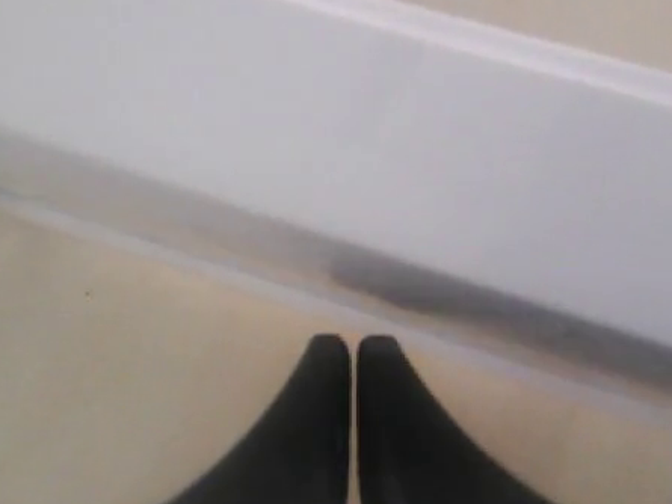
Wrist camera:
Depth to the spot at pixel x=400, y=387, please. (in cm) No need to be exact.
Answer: That's 10 centimetres.
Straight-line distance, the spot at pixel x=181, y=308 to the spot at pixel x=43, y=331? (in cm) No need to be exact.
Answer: Straight line: 7 centimetres.
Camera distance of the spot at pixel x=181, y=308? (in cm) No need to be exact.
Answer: About 36 centimetres from the camera.
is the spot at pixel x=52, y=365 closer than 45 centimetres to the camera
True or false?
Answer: true
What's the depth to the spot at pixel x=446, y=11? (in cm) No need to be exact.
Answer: 37 centimetres or so.
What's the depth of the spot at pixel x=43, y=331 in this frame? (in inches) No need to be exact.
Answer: Maybe 14 inches.
